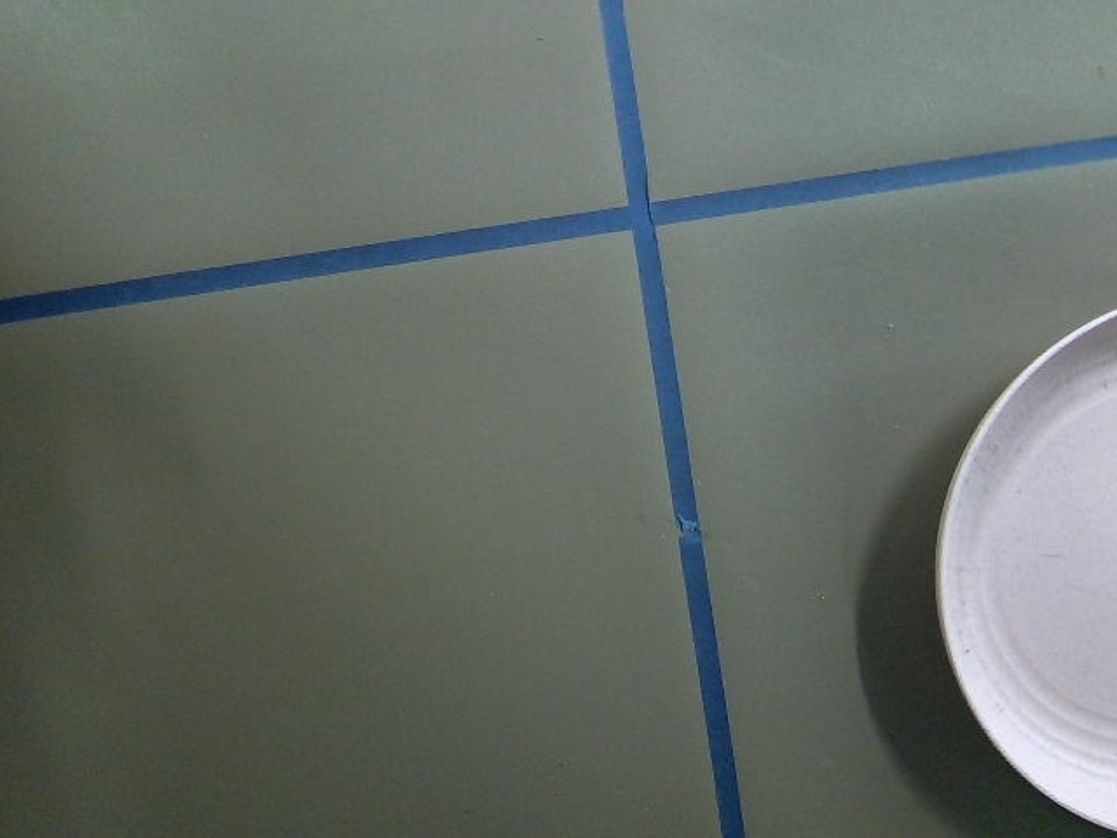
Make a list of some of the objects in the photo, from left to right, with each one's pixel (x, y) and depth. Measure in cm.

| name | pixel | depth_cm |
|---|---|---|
| blue tape | [341, 261] | 34.1 |
| blue tape | [618, 54] | 34.1 |
| blue tape | [943, 171] | 34.8 |
| white plate | [1027, 566] | 34.9 |

